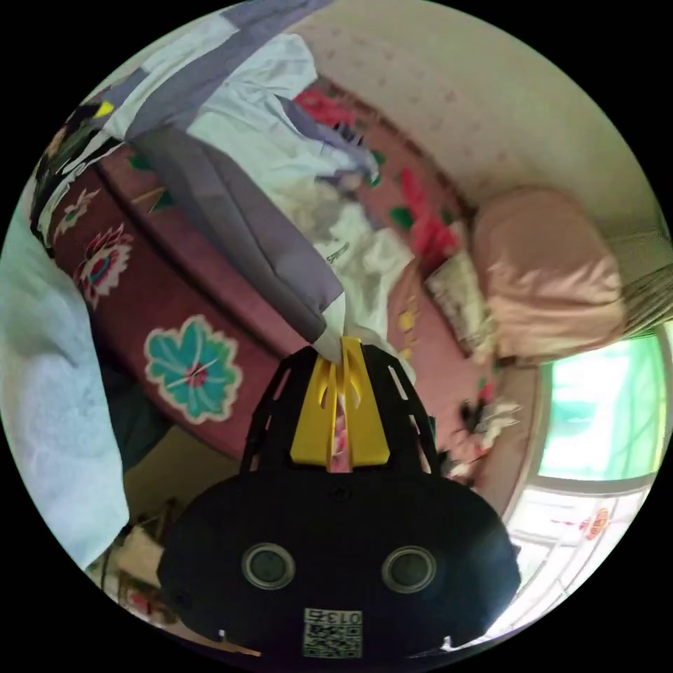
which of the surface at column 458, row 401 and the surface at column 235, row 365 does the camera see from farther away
The surface at column 458, row 401
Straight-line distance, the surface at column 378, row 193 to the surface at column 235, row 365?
~68.0 cm
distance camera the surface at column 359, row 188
~51.2 cm
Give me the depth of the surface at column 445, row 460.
~49.0 cm
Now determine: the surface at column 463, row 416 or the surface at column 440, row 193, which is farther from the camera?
The surface at column 440, row 193
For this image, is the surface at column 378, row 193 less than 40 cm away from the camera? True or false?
False
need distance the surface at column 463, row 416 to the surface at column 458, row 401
~7.5 cm
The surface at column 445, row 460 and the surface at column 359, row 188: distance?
~89.5 cm
